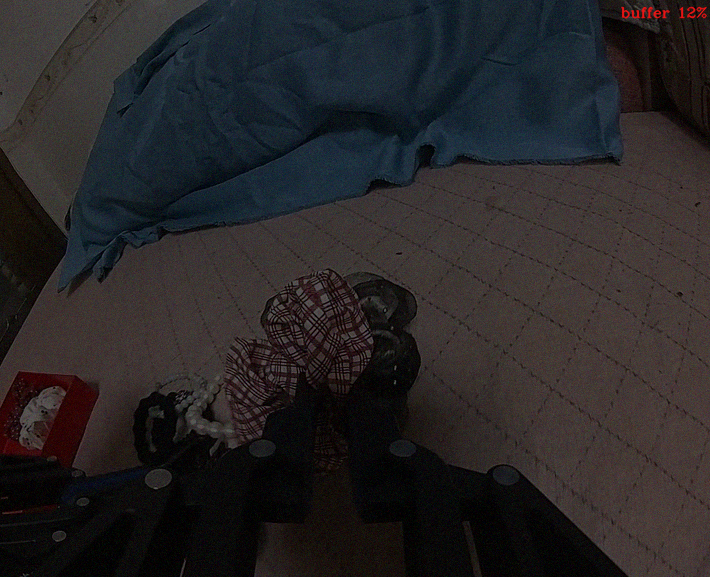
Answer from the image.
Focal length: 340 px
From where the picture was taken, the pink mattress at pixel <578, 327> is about 16 cm away.
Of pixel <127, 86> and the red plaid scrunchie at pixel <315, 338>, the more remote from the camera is pixel <127, 86>.
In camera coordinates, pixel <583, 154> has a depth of 25 cm.
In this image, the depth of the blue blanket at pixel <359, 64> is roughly 30 cm.
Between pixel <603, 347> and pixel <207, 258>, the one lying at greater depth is pixel <207, 258>.
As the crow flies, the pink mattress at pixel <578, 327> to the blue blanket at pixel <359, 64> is 31 cm.
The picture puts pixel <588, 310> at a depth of 16 cm.
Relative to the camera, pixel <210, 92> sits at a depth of 34 cm.
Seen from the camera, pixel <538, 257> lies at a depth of 20 cm.
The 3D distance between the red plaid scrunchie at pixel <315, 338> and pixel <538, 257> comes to 16 cm.
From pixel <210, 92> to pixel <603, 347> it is 46 cm.
